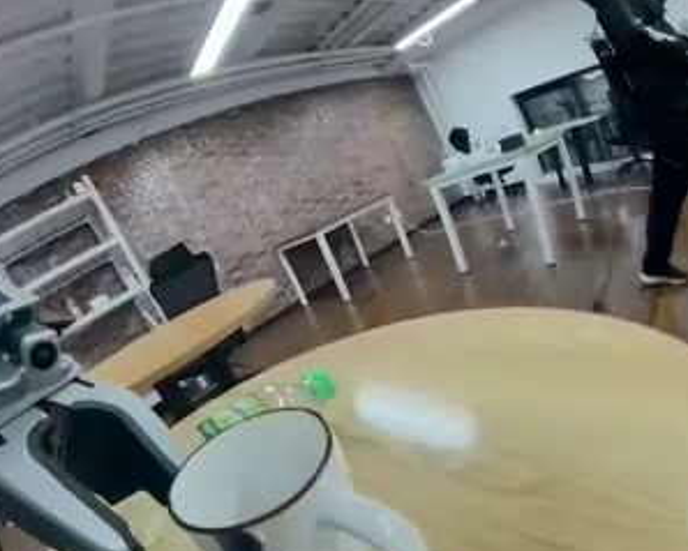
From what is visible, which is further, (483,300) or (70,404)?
(483,300)

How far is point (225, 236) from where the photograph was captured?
11.588 feet

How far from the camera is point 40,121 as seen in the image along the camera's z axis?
2.49 m

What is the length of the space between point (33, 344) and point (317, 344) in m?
2.54

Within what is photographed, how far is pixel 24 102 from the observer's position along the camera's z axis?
84.43 inches

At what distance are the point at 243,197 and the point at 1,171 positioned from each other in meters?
2.34

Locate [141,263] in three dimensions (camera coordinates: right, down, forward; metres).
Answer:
(-1.818, -0.199, 2.946)

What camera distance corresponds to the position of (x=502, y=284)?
240.8 cm

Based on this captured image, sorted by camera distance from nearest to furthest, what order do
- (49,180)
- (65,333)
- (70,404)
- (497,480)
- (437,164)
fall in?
(70,404) → (497,480) → (65,333) → (49,180) → (437,164)

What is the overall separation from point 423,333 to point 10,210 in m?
3.49

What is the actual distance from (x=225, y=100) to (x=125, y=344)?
283.8cm

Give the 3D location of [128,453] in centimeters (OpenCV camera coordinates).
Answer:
(-12.3, 10.1, 15.9)

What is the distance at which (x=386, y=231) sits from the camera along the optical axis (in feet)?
16.57

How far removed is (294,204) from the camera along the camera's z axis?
413.7cm

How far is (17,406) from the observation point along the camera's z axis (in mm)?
116

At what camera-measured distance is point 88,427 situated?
0.15 metres

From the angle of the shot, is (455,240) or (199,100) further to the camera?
(199,100)
